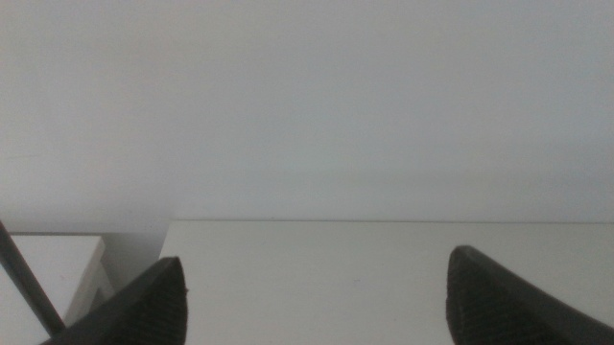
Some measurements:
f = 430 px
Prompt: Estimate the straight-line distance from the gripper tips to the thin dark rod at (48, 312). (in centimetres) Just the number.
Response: 44.6

